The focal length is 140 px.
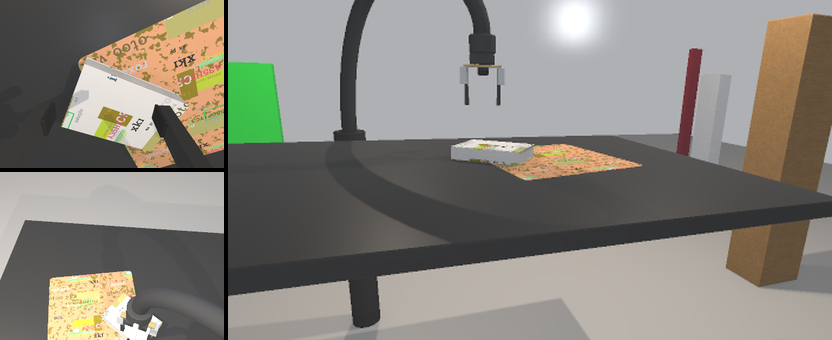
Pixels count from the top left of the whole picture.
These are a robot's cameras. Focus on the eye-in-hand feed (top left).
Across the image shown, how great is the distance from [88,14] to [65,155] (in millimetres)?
289

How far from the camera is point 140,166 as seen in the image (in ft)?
1.100

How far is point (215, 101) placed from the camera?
25.5cm

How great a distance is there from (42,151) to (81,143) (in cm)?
8.7

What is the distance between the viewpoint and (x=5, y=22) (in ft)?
0.586

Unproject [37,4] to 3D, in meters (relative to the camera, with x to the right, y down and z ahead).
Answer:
(-0.092, -0.098, 0.172)

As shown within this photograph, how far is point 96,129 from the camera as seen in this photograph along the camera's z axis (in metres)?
0.230

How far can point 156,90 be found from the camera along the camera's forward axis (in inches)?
8.47

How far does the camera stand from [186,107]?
0.219 m

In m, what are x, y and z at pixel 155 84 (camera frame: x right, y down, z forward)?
(0.072, 0.001, 0.232)

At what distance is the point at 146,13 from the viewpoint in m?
0.183

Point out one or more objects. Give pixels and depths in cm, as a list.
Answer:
- book [118,106]: 21.1 cm

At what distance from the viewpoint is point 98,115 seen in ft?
0.710

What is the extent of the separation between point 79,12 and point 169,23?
119 mm

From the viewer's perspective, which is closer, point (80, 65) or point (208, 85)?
point (80, 65)

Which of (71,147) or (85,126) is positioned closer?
(85,126)

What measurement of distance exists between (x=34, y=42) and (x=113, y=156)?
27.9 centimetres
